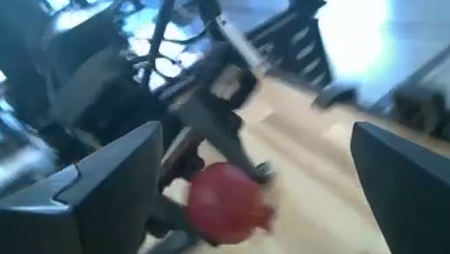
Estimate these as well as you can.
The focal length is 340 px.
Along the viewing direction, how far away is the small red pomegranate? Tell me briefly. It's roughly 0.189 m from the lens.
Set the gripper width for the small red pomegranate: how wide is it? Tell me briefly. I'd put it at 0.045 m.
